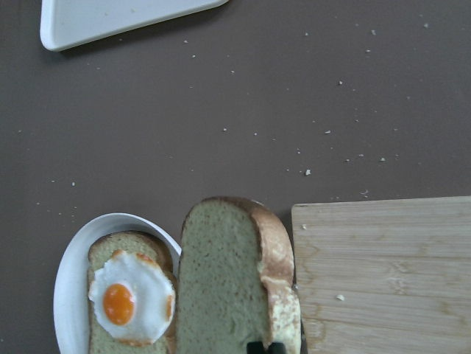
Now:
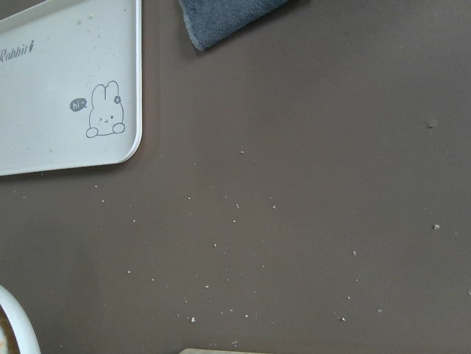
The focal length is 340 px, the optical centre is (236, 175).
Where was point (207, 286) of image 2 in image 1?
[328, 132]
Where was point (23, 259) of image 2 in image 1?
[95, 134]
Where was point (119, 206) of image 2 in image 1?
[216, 59]
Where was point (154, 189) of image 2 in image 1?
[262, 32]
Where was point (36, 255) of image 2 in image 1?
[111, 128]
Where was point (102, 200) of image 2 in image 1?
[194, 56]
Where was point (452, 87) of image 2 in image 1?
out of view
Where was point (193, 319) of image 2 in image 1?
[308, 172]
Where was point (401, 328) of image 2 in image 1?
out of view
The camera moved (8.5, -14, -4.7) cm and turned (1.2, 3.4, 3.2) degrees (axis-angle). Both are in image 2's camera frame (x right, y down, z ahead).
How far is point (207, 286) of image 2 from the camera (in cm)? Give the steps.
Match in image 1: (328, 132)
Lens distortion: small
Corrected for the turn = (328, 132) rotated by (-1.2, -3.4, -3.2) degrees = (304, 135)
Disparity in y = 135 - 286 = -151 px
Pixels from centre = 135 - 175 = -40 px
Depth = (focal length × move down - pixels from centre × move ahead) / disparity = (340 × (-14) - (-40) × (-4.7)) / (-151) = (-4760 - 188) / (-151) = -4948 / (-151) = 32.8 cm
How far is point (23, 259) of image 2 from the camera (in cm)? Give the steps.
Match in image 1: (95, 134)
Lens distortion: small
Corrected for the turn = (95, 134) rotated by (-1.2, -3.4, -3.2) degrees = (69, 149)
Disparity in y = 149 - 259 = -110 px
Pixels from centre = 149 - 175 = -26 px
Depth = (focal length × move down - pixels from centre × move ahead) / disparity = (340 × (-14) - (-26) × (-4.7)) / (-110) = (-4760 - 122.2) / (-110) = -4882.2 / (-110) = 44.4 cm
